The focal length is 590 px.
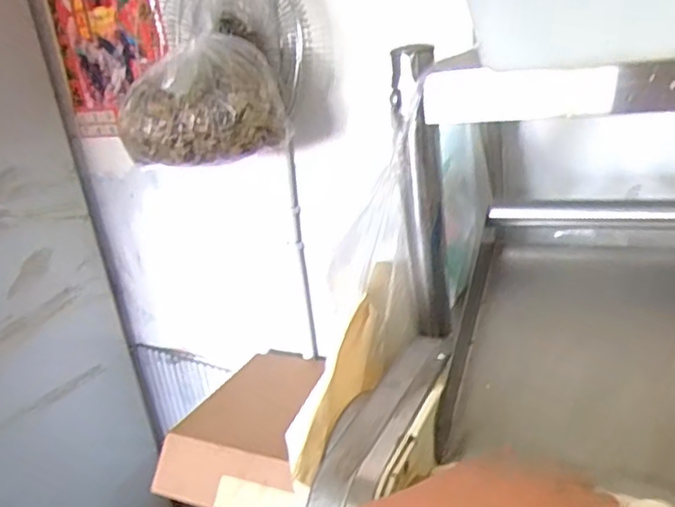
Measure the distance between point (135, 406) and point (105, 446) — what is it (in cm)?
13.7

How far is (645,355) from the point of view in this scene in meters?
0.453

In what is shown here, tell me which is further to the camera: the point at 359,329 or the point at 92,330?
the point at 92,330

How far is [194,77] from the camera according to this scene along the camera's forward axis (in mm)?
776

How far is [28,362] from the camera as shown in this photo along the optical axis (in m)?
1.156

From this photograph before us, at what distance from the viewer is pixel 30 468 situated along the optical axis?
132.3cm

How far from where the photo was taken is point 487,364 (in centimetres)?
49.0

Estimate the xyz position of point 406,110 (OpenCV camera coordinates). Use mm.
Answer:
(61, -126, 518)

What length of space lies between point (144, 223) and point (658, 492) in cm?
97.3

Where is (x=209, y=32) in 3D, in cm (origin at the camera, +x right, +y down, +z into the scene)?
(-18.4, -31.9, 85.2)

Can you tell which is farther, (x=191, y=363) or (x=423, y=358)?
(x=191, y=363)

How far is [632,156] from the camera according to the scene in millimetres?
708

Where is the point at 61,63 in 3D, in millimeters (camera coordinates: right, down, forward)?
(-535, -368, 1148)

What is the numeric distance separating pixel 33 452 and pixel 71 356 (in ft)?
0.878

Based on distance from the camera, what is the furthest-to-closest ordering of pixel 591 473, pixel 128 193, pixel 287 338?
pixel 287 338 → pixel 128 193 → pixel 591 473

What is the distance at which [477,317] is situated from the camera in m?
0.520

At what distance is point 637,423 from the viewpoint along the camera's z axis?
42.6cm

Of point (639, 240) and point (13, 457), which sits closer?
point (639, 240)

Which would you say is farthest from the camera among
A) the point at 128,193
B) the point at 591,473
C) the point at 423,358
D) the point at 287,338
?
the point at 287,338

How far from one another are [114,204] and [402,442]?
987mm

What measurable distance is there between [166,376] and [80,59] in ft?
2.194

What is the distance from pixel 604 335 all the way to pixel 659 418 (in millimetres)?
77

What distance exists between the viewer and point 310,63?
853 millimetres
